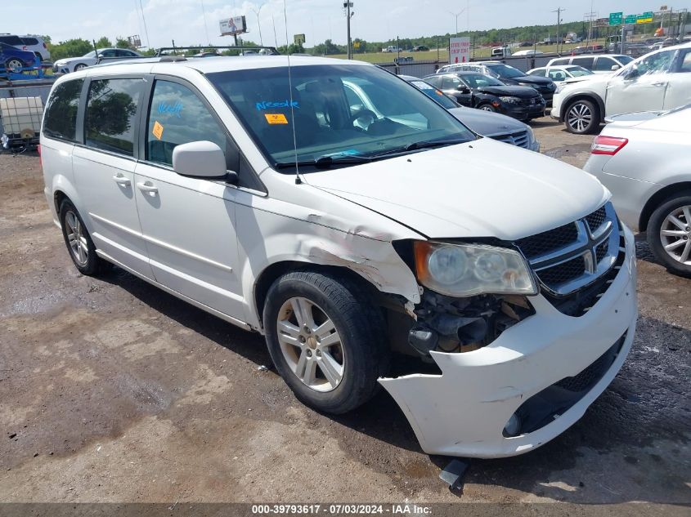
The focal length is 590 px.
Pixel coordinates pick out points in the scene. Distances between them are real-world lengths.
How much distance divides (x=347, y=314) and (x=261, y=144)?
112cm

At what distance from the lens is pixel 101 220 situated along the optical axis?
15.8 ft

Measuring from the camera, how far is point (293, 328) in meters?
3.21

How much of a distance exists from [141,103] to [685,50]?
10566 millimetres

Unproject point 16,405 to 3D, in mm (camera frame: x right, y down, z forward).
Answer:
(-2059, 922, 3668)

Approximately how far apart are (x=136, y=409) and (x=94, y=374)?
25.9 inches

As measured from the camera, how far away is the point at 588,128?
515 inches

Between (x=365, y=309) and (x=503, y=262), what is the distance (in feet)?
2.31

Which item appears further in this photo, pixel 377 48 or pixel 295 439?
pixel 377 48

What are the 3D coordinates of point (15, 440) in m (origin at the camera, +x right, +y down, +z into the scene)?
(-1.87, 1.03, 3.31)

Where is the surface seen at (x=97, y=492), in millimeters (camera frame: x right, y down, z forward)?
(-1206, 1139, 2852)

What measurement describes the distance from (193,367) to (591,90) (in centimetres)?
1160

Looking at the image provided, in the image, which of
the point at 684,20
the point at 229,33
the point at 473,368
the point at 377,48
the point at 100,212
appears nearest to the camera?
the point at 473,368

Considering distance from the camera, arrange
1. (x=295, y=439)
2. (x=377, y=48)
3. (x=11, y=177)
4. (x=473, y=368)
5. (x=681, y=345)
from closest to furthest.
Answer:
(x=473, y=368), (x=295, y=439), (x=681, y=345), (x=11, y=177), (x=377, y=48)

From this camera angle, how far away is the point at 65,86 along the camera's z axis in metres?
5.39

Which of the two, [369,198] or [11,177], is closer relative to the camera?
[369,198]

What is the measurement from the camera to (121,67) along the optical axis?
4.57 metres

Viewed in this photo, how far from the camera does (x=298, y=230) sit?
298 centimetres

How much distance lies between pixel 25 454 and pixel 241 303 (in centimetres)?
141

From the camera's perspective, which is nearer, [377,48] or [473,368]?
[473,368]

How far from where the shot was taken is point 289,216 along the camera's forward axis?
3.01 m

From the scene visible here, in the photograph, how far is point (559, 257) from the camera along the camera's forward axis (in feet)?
8.79

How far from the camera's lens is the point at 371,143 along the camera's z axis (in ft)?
11.6
